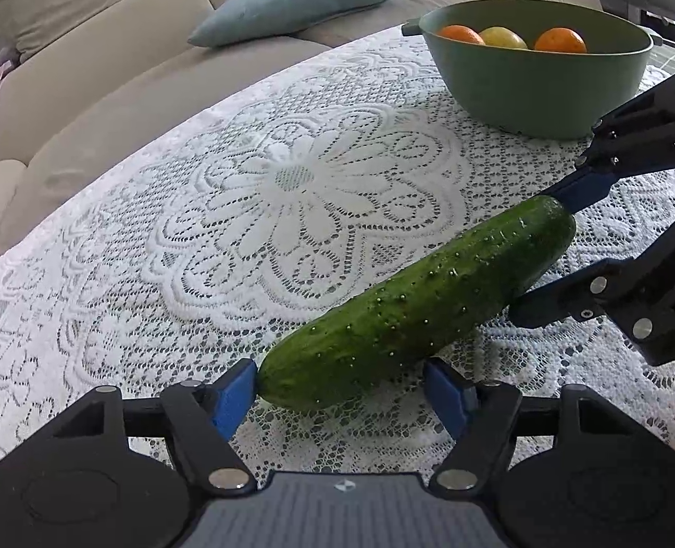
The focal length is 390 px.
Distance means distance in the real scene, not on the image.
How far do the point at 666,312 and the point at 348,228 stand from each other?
184mm

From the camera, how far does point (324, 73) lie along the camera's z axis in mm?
449

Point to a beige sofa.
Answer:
(98,98)

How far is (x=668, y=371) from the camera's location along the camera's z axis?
0.413 ft

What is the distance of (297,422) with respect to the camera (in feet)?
0.539

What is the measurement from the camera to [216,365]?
7.73 inches

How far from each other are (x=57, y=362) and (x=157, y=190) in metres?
0.195

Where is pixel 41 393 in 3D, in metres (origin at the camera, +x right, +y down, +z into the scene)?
(-0.217, 0.087, 0.213)

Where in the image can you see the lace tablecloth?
(290,176)

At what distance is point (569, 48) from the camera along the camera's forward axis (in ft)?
0.730

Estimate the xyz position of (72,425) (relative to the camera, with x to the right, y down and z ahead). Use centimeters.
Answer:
(-6.1, 3.5, 6.9)

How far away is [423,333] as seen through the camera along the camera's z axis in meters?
0.140

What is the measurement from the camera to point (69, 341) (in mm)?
241

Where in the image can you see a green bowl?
[525, 93]

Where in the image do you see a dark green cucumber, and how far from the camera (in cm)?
(421, 311), 14.0 cm

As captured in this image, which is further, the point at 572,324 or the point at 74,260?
the point at 74,260

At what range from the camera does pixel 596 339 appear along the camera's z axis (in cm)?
14.9

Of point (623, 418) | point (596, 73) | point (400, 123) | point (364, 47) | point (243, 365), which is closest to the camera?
point (623, 418)

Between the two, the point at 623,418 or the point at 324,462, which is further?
the point at 324,462

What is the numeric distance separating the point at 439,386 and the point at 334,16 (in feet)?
2.609

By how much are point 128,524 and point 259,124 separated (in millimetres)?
398
